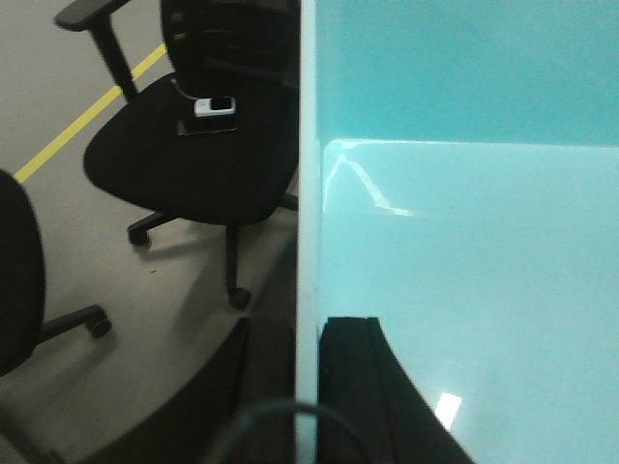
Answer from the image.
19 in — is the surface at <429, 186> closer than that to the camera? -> yes
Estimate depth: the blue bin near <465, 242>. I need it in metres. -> Close to 0.213 m.
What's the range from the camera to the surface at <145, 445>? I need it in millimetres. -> Roughly 67 mm.
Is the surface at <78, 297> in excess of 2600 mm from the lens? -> no
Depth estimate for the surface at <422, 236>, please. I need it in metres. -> Approximately 0.218 m.
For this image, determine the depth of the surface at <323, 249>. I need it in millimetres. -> Roughly 224 mm.
